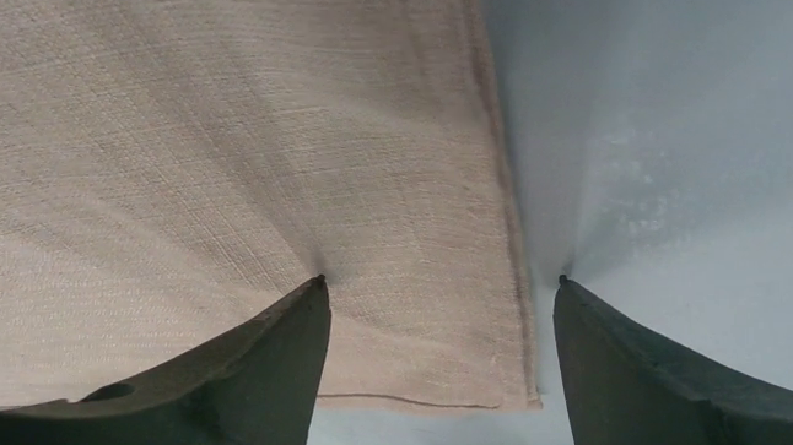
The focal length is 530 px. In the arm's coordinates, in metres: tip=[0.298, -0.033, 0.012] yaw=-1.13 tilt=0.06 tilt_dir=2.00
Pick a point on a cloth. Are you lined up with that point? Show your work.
Cloth: at (212, 134)
Going straight down, the gripper lands at: (441, 278)
Offset right in the image ≈ -0.048 m
Offset up in the image ≈ 0.053 m
Image right, in the arm's axes = (cos(yaw), sin(yaw)) = (cos(-1.13), sin(-1.13)) = (0.427, -0.904)
Image up, in the arm's axes = (-sin(yaw), cos(yaw)) = (0.904, 0.427)
Move = offset right * image right + offset up * image up = -0.048 * (0.427, -0.904) + 0.053 * (0.904, 0.427) = (0.027, 0.066) m
Goal = tip + move = (0.298, -0.033) + (0.027, 0.066) = (0.325, 0.033) m
Distance to move = sqrt(0.027^2 + 0.066^2) = 0.071 m
Lined up (within 0.02 m)? 0.071 >= 0.02, so no
